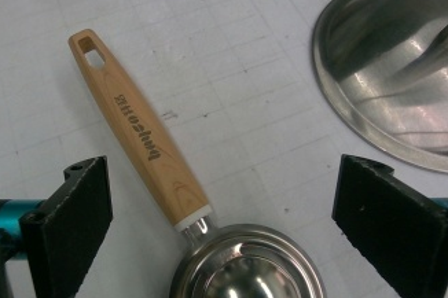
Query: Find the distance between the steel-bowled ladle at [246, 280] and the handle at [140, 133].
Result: 85 mm.
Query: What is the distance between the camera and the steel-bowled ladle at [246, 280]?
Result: 136 mm.
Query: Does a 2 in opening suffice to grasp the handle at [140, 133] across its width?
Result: Yes.
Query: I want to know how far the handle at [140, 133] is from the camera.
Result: 145 mm.
